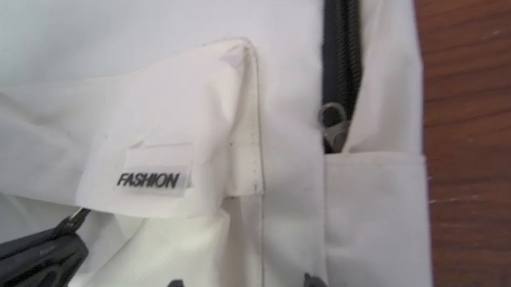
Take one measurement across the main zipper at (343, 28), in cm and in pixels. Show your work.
Actual span ≈ 1.4 cm
Edge pixels: (323, 28), (360, 29)
Span in pixels = sqrt((360 - 323)^2 + (29 - 28)^2) = 37 px
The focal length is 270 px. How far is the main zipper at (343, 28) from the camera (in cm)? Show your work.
Depth = focal length * actual span / span in pixels = 270 * 1.4 / 37 = 10.2 cm
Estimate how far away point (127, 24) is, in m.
0.158
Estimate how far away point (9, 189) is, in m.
0.176
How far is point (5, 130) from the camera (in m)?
0.180
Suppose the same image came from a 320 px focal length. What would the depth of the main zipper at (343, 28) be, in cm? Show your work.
Depth = focal length * actual span / span in pixels = 320 * 1.4 / 37 = 12.1 cm
